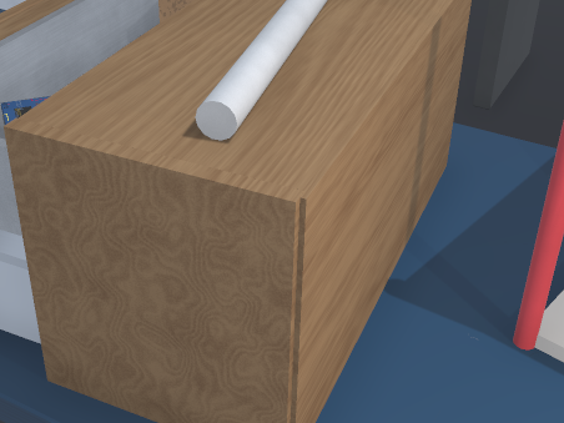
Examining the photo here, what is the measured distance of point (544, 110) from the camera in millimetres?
2435

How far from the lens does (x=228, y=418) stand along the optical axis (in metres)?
0.537

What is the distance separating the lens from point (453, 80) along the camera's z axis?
0.769m

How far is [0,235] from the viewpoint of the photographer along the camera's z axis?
715mm

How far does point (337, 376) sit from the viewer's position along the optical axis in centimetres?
60.5

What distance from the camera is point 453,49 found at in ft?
2.391

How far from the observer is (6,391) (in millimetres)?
590

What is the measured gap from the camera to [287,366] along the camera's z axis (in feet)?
1.606

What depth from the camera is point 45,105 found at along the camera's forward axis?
0.505m
